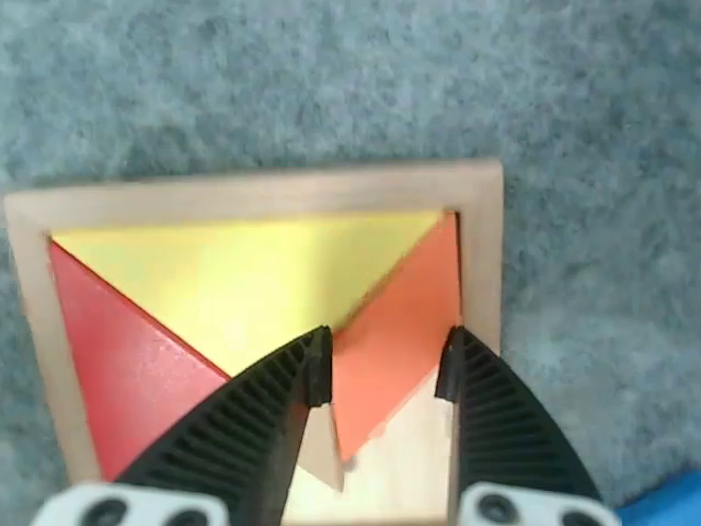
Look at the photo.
How far are the point at 565,343 and the point at 240,242 from each other, in cm? Answer in a sentence. Answer: That's roughly 9.0 cm.
Range to the point at 273,312, in cm? Answer in a sentence. Answer: I'd say 13.8 cm.
What's the distance to the point at 45,390 from the camera position, in cm? Tell me briefly. Answer: Estimated at 15.1 cm.
